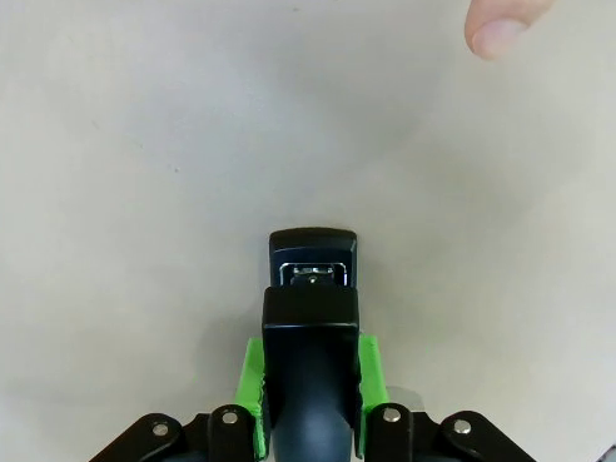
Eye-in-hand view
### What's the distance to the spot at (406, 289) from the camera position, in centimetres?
I'd estimate 17.6 centimetres.

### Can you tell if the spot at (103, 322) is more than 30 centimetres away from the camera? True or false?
false

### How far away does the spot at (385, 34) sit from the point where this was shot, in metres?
Its depth is about 0.149 metres.

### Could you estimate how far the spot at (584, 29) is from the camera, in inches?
Estimated at 5.6 inches.

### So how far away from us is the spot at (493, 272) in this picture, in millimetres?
173 millimetres or so.

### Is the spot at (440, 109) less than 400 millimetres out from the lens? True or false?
true

